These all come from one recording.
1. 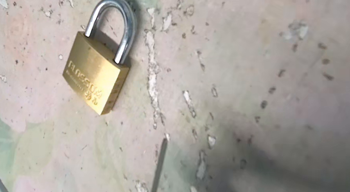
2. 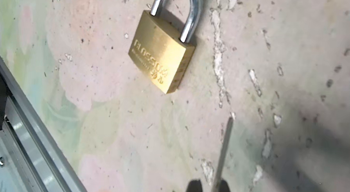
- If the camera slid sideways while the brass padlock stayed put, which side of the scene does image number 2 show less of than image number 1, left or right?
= right
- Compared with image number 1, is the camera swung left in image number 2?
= yes
